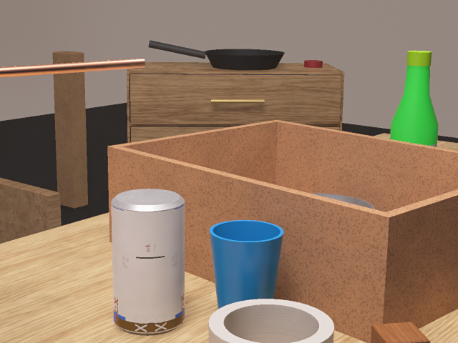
Operator: Between the cup near (245, 260) and the spot at (224, 91), which is further from where the shot was taken? Use a full sentence.
Robot: In terms of distance to the camera, between the spot at (224, 91) and the cup near (245, 260) the larger belongs to the spot at (224, 91).
Operator: what is distance of the spot at (393, 229) to the camera
A rough figure will do. Use a full sentence.
Robot: The estimated depth of the spot at (393, 229) from the camera is 0.7 m.
Operator: what depth is the can near (148, 261) at
A rough figure will do. Use a full sentence.
Robot: Seen from the camera, the can near (148, 261) lies at a depth of 0.7 m.
Operator: What distance is the spot at (106, 176) from the camera at? A rough figure will do. Use a full sentence.
Robot: Relative to the camera, the spot at (106, 176) sits at a depth of 4.2 m.
Operator: Which is the closer of the two, the spot at (235, 86) or the spot at (396, 116)? Use a full sentence.
Robot: Between the spot at (235, 86) and the spot at (396, 116), the lens is nearest to the spot at (396, 116).
Operator: Next, the distance between the spot at (396, 116) and the can near (148, 261). A rough figure will do. Use a full sentence.
Robot: A string stretched from the spot at (396, 116) to the can near (148, 261) would measure 0.5 m.
